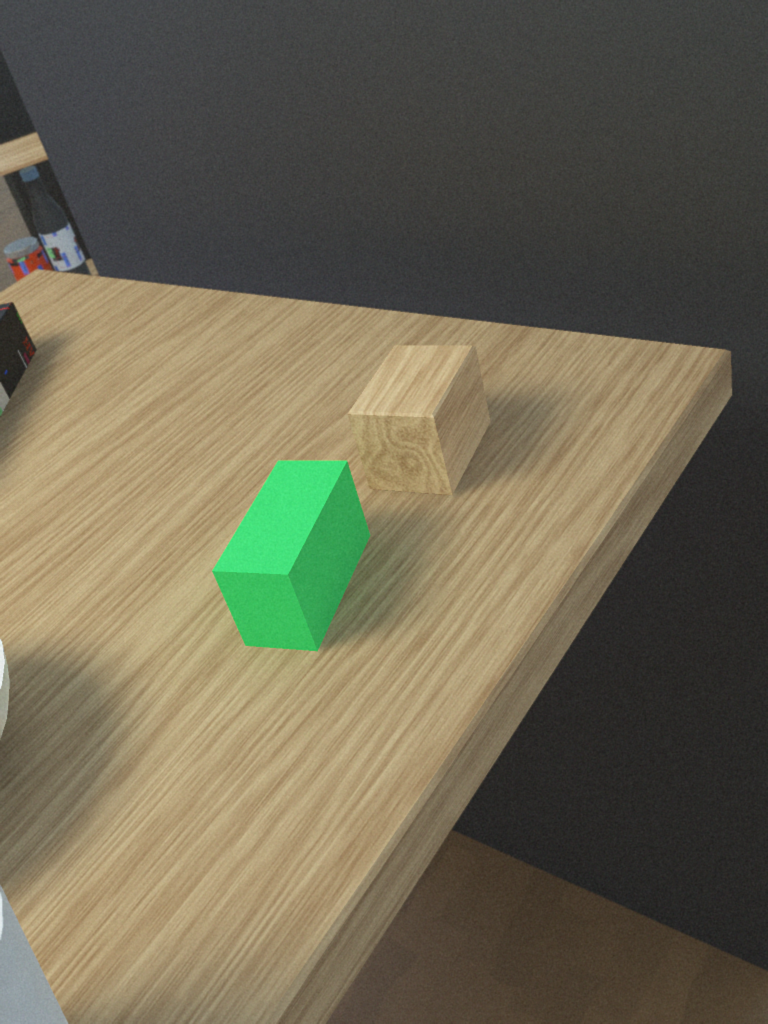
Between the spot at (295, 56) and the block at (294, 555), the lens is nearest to the block at (294, 555).
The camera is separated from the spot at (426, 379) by 18.2 in.
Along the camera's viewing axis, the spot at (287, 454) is 20.6 in out.
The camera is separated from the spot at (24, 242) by 78.2 in.
